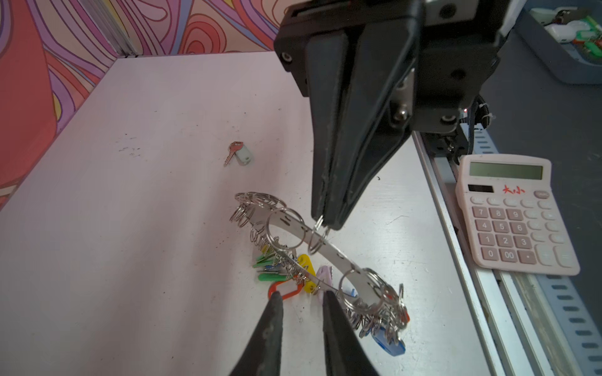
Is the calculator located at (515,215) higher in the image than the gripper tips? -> yes
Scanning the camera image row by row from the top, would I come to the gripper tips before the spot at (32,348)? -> yes
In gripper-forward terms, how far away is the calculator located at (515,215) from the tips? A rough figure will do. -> approximately 17 centimetres
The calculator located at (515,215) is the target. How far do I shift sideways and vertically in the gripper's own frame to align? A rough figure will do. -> 28 centimetres to the right, 7 centimetres down
